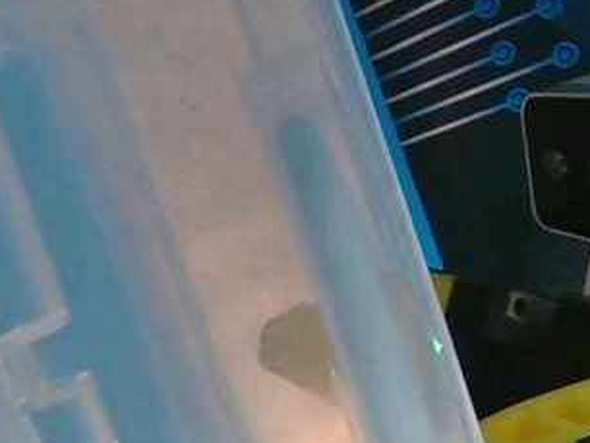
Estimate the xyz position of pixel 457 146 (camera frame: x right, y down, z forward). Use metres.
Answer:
(0.127, -0.058, 0.631)

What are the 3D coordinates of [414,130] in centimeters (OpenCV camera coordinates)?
(9.5, -7.2, 64.3)

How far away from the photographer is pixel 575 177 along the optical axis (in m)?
0.23

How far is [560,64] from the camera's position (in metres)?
0.59

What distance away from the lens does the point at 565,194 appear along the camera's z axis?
0.23 meters

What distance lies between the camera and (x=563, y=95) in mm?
223

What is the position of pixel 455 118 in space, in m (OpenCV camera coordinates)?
(0.124, -0.079, 0.628)

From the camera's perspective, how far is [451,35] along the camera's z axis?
0.62 meters

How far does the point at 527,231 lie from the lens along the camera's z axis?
620 millimetres

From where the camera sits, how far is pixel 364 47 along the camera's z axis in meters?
0.65

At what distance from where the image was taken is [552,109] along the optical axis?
0.23 m

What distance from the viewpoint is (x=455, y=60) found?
0.62 m
